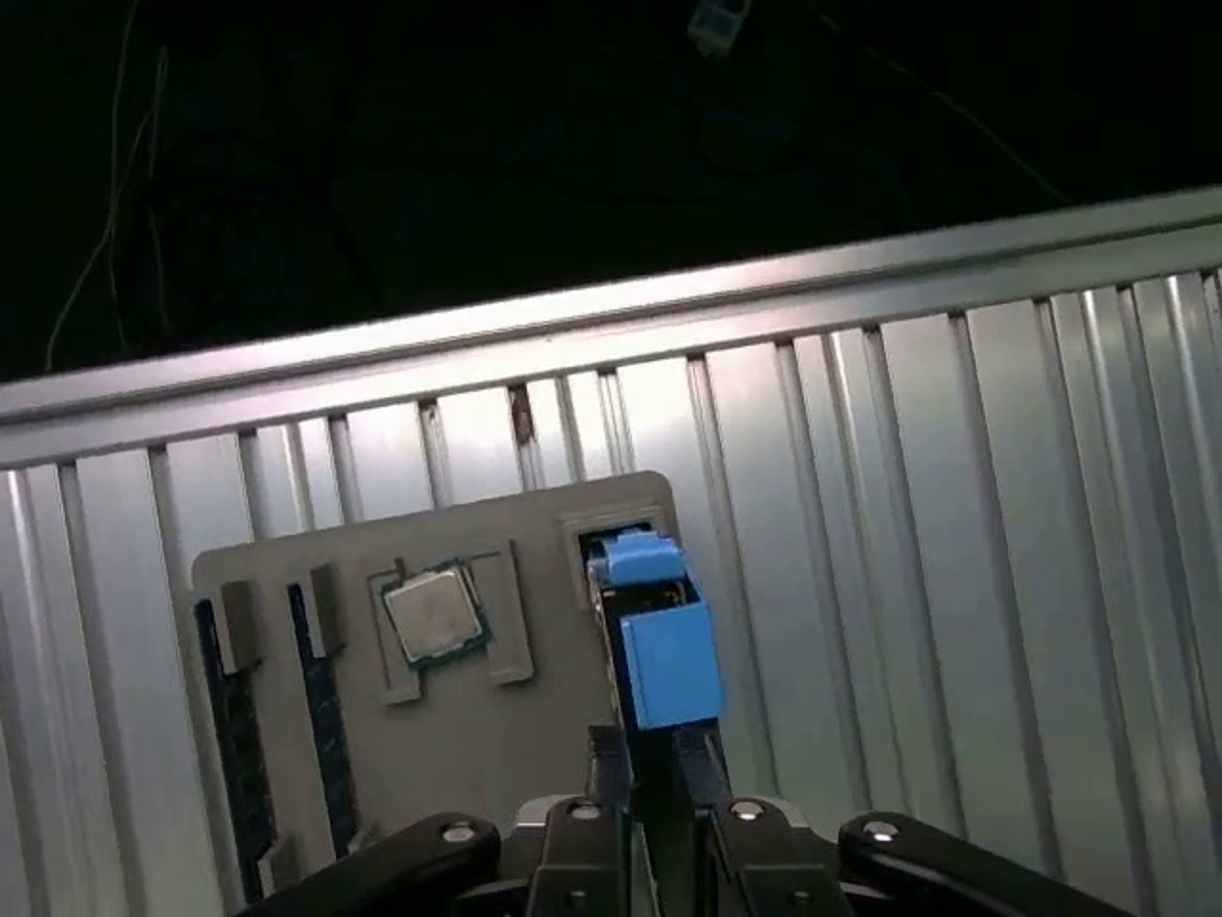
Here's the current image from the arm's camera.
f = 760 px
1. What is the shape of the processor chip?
The processor chip is square.
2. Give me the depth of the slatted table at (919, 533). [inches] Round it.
13 inches
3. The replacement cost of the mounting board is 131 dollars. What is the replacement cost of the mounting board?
The replacement cost of the mounting board is 131 dollars.
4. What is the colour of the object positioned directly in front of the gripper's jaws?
The object in front of the gripper's jaws is blue and black.
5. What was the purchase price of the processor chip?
The purchase price of the processor chip cannot be determined from the photo.
